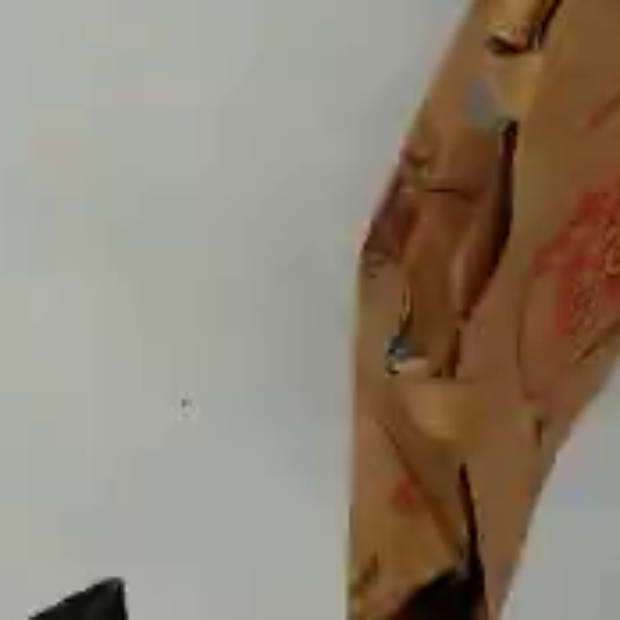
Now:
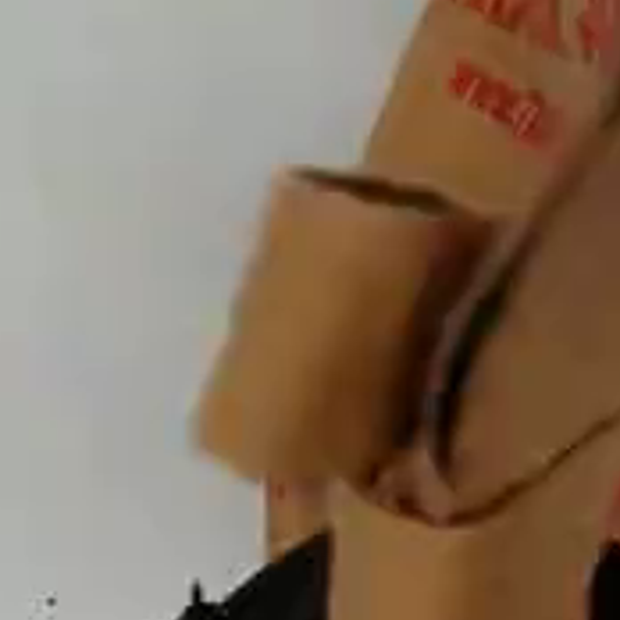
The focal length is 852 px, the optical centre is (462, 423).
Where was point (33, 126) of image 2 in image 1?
[220, 68]
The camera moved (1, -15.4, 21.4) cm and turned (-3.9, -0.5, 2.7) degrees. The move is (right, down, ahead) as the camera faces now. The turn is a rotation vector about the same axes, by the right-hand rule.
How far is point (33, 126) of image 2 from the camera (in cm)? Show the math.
Match in image 1: (220, 68)
Lens distortion: small
With the camera's turn undone = (220, 68) rotated by (3.9, 0.5, -2.7) degrees = (202, 11)
Shift in x = 202 - 33 = 169 px
Pixels from centre = 202 - 462 = -260 px
Depth = (focal length * move right - pixels from centre * move ahead) / shift = (852 * 1 - (-260) * 21.4) / 169 = (852 - (-5564)) / 169 = 6416 / 169 = 38.0 cm
